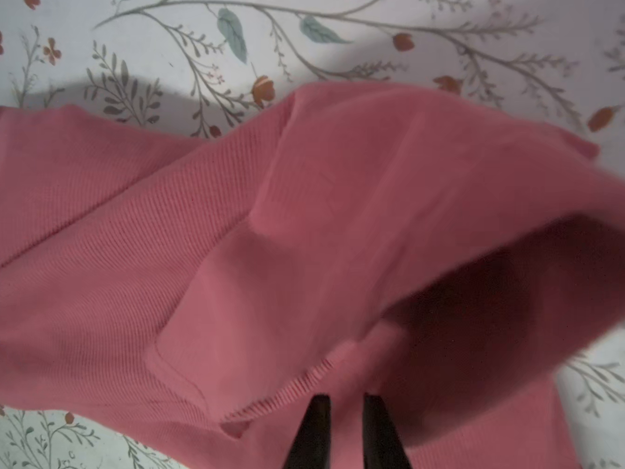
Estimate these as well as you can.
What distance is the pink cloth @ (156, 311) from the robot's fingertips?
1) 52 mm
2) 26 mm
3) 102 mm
3
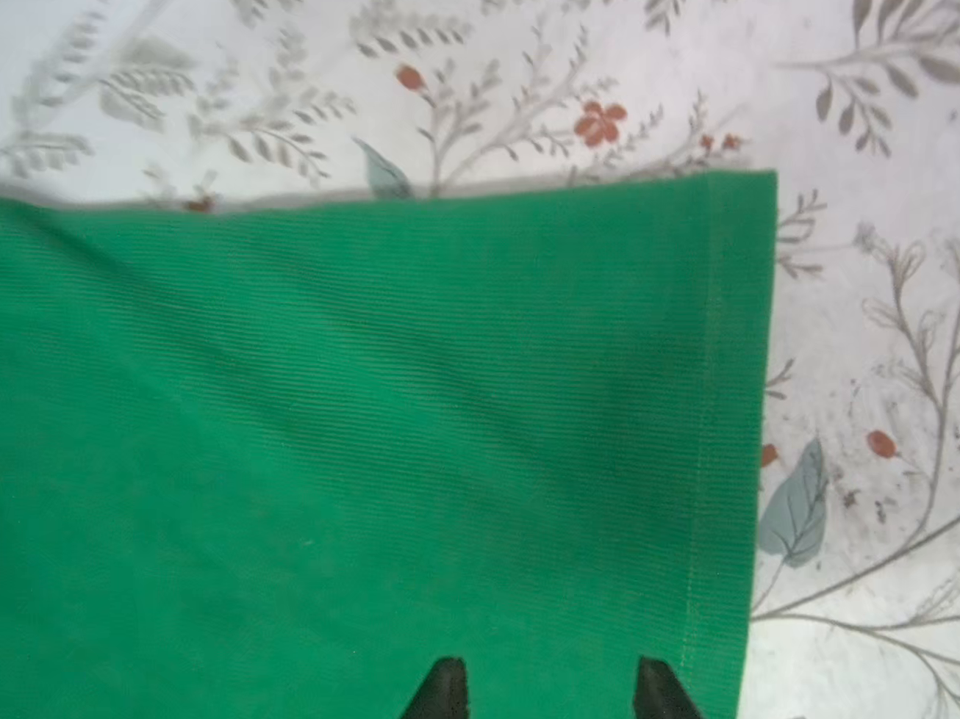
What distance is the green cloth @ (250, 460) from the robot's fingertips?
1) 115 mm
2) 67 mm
1
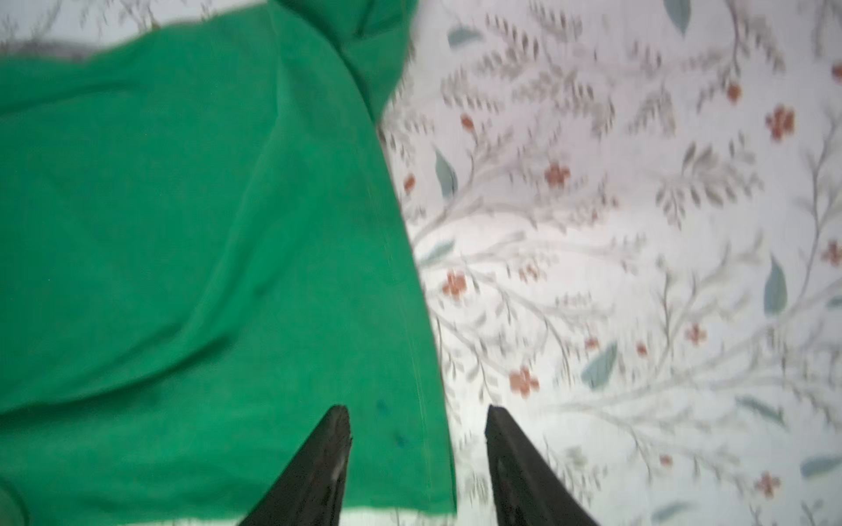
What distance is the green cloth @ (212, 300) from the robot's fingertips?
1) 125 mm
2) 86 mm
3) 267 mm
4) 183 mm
4
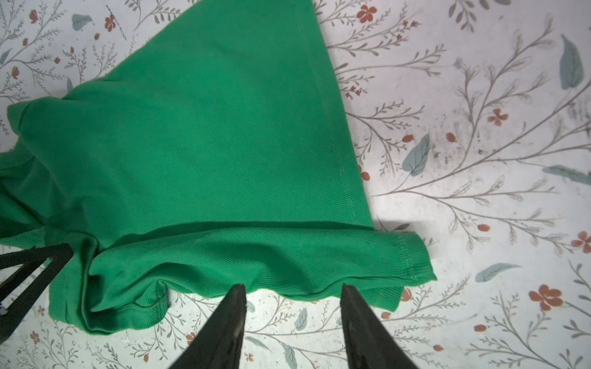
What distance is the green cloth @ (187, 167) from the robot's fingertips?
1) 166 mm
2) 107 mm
1
